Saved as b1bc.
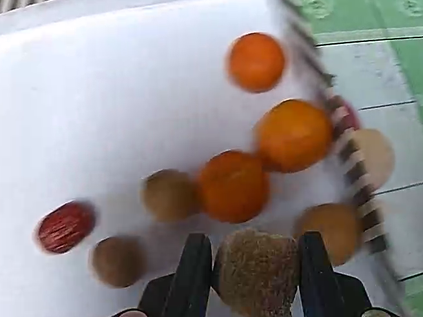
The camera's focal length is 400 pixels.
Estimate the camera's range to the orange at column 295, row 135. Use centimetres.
~17.5 cm.
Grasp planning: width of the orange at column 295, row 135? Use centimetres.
~3.5 cm.
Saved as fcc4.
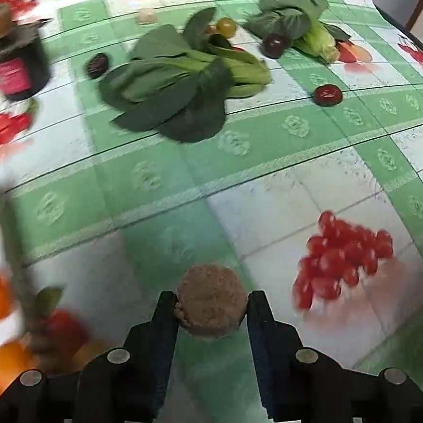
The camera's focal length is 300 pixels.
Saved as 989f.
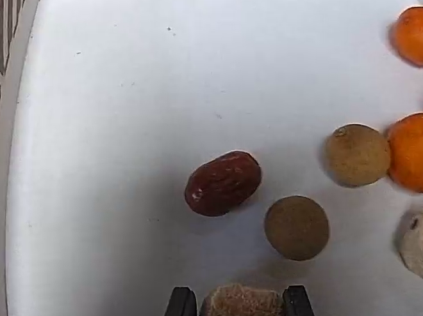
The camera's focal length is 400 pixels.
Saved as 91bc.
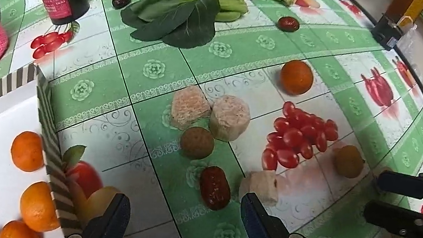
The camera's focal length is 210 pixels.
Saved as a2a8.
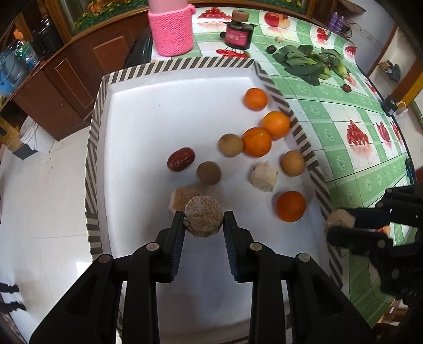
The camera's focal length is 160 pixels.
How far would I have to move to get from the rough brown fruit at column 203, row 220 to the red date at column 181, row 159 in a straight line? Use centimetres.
~6.5 cm.
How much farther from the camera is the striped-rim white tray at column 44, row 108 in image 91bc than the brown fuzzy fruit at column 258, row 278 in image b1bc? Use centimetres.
2.7 cm.
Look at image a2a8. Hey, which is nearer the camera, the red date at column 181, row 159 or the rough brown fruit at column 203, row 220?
The rough brown fruit.
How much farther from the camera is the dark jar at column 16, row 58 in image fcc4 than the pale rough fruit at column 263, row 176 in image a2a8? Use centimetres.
3.0 cm.
